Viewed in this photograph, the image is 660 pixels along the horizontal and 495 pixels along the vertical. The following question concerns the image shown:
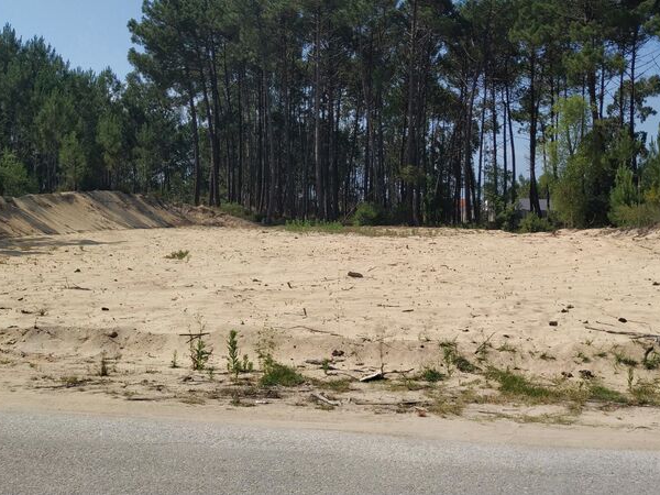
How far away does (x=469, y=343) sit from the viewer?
8548mm

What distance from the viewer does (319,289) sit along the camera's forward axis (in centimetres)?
1227

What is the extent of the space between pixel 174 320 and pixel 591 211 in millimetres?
27746

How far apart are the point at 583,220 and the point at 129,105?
49.3 metres

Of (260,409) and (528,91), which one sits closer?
(260,409)

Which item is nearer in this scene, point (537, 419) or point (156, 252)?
point (537, 419)

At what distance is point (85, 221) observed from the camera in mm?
33806

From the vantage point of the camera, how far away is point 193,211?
151 ft

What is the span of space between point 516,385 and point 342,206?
67.3 m

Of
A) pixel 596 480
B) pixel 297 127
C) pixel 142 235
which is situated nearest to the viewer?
pixel 596 480

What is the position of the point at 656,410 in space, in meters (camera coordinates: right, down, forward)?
(3.37, 1.69, 6.37)

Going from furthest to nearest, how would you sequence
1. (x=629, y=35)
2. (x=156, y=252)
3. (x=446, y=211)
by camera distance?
(x=446, y=211), (x=629, y=35), (x=156, y=252)

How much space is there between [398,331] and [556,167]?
2761 cm

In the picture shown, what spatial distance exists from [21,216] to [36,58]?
4090 cm

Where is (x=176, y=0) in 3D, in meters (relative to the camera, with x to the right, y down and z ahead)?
(-11.83, -19.12, 50.20)

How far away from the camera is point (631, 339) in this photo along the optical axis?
27.7ft

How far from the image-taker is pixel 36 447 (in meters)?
5.22

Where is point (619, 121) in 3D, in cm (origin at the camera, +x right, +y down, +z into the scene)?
(1678, -730, 3582)

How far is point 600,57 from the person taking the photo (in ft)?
113

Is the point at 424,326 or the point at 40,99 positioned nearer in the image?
the point at 424,326

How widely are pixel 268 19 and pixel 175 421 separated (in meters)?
44.0

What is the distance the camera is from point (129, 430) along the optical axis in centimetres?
561

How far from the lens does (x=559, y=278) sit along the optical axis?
1321cm
